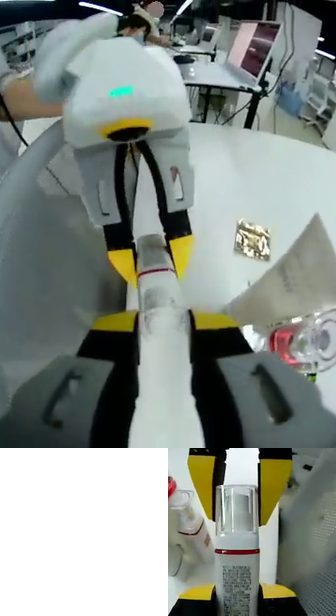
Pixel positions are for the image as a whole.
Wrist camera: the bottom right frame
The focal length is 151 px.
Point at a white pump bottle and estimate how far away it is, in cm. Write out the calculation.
Position in the image: (237, 587)
Edge pixels: (216, 565), (259, 565)
Size in the image = 259 − 216 = 43 px
True size ≈ 2.7 cm
Distance = focal length × true size ÷ size in the image = 151 × 2.7 ÷ 43 = 9.5 cm
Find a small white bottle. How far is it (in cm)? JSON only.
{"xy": [190, 530], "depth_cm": 15.9}
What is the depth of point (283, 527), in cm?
25.9
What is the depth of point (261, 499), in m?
0.094
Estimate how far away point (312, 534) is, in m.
0.194
